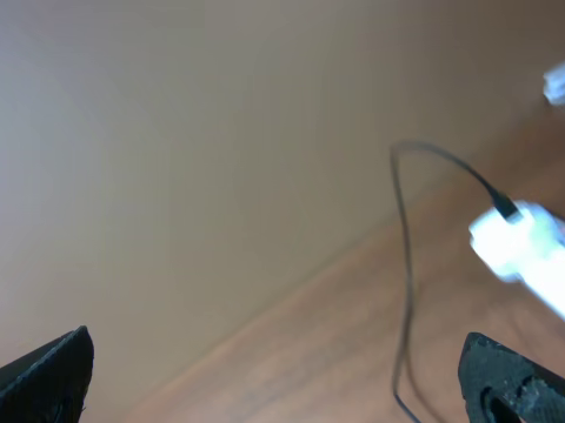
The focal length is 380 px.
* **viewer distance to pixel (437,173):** 24.4 in
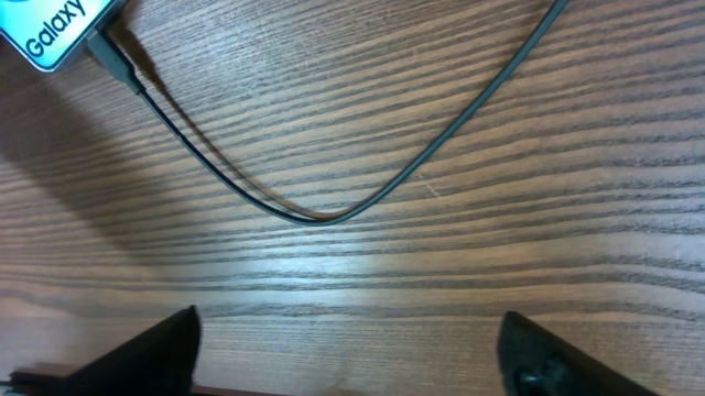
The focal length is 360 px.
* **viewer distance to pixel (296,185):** 7.7 in
